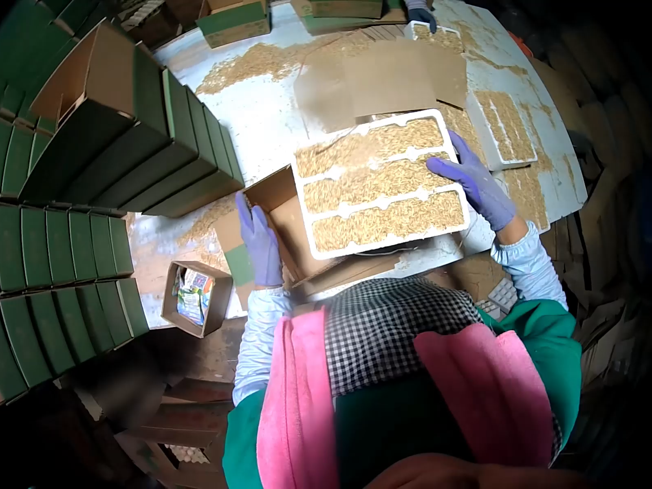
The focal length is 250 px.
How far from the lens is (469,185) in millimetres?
293

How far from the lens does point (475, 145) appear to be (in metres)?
0.609

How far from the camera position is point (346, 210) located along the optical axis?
360mm

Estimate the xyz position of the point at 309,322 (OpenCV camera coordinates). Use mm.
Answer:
(-22, 107, 331)

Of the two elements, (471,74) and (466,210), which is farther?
(471,74)

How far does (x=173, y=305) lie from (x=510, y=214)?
30.96 inches

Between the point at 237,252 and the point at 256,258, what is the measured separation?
251mm

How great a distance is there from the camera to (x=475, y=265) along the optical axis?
147.4 centimetres

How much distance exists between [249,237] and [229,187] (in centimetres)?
28.1

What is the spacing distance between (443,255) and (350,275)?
278mm

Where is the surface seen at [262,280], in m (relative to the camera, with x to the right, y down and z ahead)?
(-0.104, 0.059, 0.399)

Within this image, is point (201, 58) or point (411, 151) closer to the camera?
point (411, 151)

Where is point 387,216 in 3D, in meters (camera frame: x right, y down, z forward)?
(0.087, -0.039, 0.345)

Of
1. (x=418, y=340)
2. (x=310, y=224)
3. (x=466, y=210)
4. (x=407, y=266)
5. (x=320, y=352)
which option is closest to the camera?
(x=418, y=340)

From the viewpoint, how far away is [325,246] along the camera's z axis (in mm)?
376

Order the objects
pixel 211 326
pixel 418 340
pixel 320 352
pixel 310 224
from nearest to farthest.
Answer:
1. pixel 418 340
2. pixel 320 352
3. pixel 310 224
4. pixel 211 326

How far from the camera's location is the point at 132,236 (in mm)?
685

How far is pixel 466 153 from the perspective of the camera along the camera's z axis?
0.311 m

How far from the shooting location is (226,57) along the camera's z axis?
2.307 ft

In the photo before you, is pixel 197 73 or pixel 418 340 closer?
pixel 418 340

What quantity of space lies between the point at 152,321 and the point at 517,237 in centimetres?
99.7

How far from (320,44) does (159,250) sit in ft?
2.975

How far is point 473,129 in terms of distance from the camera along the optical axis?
23.81 inches
